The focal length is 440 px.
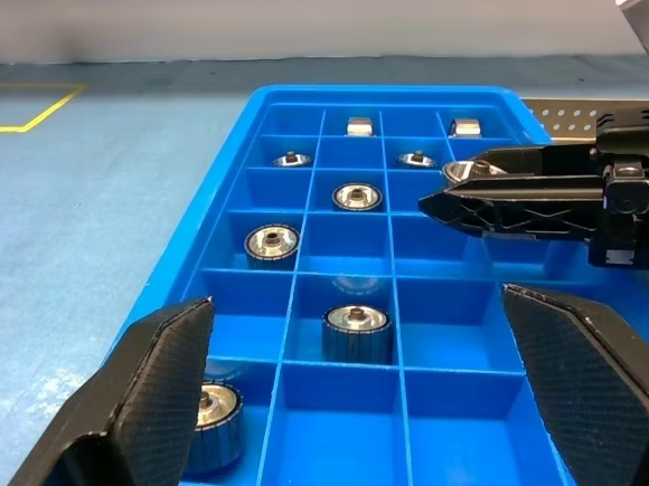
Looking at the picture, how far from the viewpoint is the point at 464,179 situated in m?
0.201

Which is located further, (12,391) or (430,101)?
(430,101)

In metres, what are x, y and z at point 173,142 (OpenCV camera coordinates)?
(-0.159, -0.106, 0.463)

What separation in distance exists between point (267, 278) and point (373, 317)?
0.055m

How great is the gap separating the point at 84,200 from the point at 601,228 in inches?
14.91

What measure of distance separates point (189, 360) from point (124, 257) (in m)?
0.254

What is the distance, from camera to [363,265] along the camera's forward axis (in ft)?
0.879

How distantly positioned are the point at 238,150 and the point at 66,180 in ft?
0.721

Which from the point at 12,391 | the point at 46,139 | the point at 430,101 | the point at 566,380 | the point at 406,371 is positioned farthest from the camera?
the point at 46,139

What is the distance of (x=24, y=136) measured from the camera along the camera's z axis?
1.593ft

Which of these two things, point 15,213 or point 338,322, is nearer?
point 338,322

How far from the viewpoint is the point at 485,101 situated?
358 millimetres

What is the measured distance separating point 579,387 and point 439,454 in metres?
0.123

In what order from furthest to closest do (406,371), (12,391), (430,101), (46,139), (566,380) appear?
1. (46,139)
2. (430,101)
3. (12,391)
4. (406,371)
5. (566,380)

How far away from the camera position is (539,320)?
0.089 metres

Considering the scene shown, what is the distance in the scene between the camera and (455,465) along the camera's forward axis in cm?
17.8

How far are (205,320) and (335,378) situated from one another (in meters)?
0.100

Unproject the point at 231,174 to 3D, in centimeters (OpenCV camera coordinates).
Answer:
(-5.7, -4.2, 27.0)

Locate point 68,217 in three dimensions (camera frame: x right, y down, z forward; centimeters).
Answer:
(-21.1, -2.1, 35.9)

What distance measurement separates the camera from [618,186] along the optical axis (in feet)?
0.526

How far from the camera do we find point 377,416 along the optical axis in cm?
19.5

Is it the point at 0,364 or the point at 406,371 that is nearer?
the point at 406,371

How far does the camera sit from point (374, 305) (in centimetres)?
22.5
